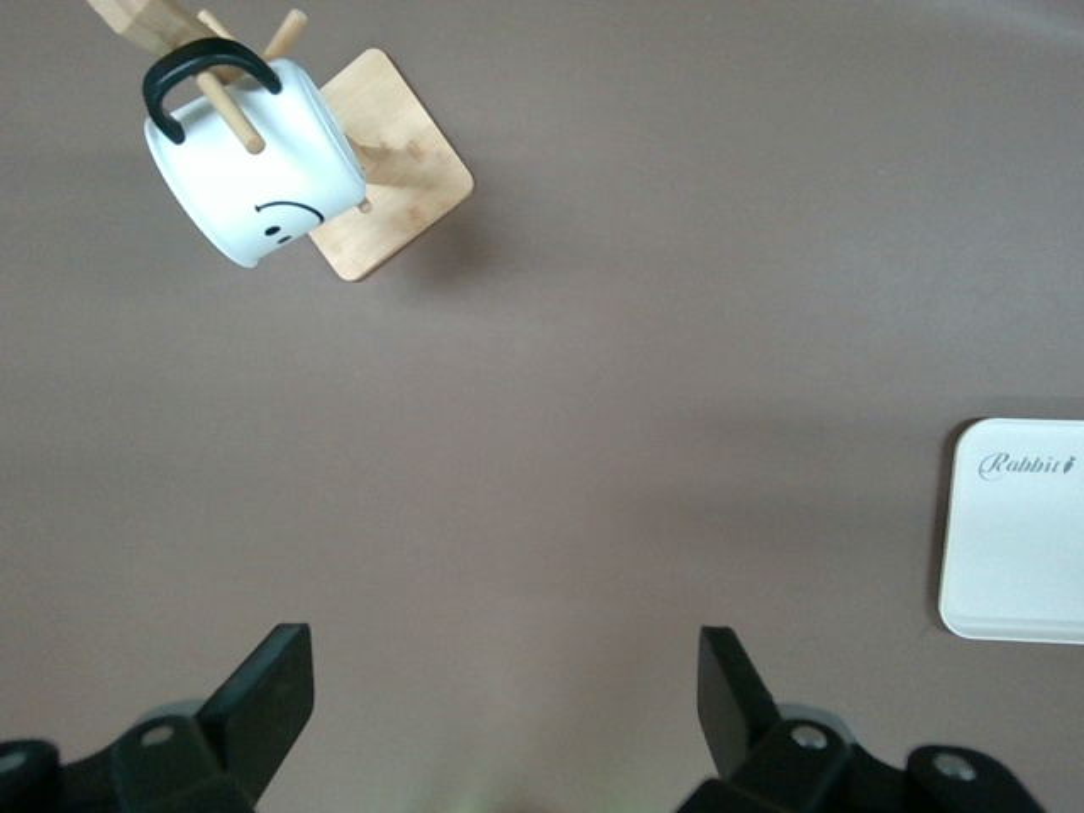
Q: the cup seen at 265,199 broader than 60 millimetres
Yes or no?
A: yes
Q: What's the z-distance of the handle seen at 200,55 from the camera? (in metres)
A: 0.31 metres
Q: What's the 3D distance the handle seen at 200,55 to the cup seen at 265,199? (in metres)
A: 0.07 metres
